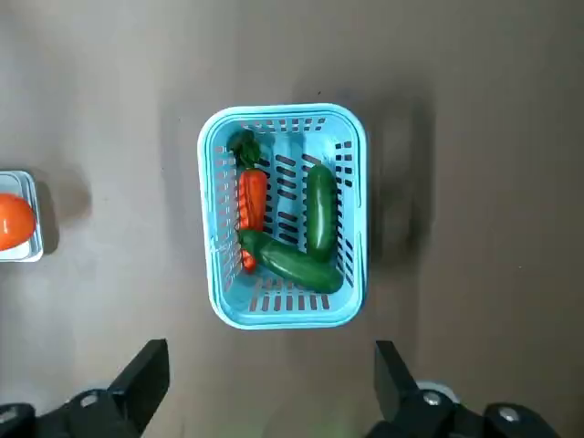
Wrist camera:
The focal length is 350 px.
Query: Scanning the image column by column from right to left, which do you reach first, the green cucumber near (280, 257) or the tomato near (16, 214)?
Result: the green cucumber
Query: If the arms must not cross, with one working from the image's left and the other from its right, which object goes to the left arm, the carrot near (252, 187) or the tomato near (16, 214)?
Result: the tomato
